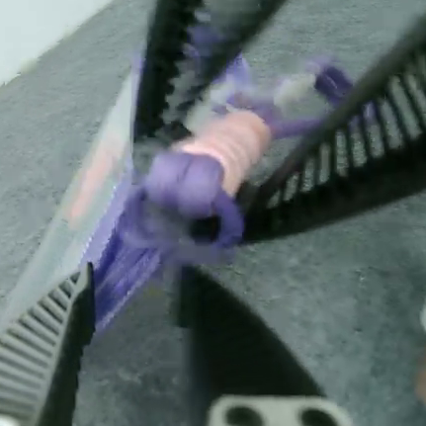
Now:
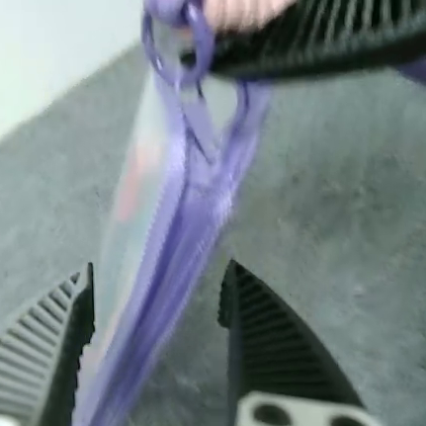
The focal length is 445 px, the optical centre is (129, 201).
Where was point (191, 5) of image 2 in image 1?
moved
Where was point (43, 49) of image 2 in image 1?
out of view
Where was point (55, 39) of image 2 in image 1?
out of view
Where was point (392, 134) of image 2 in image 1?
[316, 107]
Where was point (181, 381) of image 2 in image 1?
[121, 373]
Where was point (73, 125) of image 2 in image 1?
[2, 124]
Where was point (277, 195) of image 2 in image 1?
hidden
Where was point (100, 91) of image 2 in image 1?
[29, 88]
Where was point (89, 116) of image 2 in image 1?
[19, 114]
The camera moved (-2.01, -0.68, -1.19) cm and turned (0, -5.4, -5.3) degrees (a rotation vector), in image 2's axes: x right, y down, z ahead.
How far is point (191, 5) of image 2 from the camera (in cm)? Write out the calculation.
Match in image 1: it moved, so can't triangulate
Estimated depth ≈ 9.8 cm
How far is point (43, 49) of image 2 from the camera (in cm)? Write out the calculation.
Match in image 1: out of view, so can't triangulate
Estimated depth ≈ 55.5 cm
